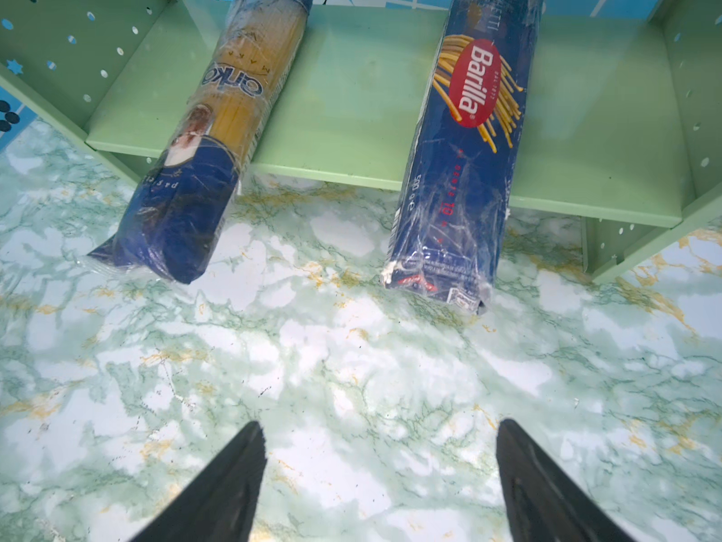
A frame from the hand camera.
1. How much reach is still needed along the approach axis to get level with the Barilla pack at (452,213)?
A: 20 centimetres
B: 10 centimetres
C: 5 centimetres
B
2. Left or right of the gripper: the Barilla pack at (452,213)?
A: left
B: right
B
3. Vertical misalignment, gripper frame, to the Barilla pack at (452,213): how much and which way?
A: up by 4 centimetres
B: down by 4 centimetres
A
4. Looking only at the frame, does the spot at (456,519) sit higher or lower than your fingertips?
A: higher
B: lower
B
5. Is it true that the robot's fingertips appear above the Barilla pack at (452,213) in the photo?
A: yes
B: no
B
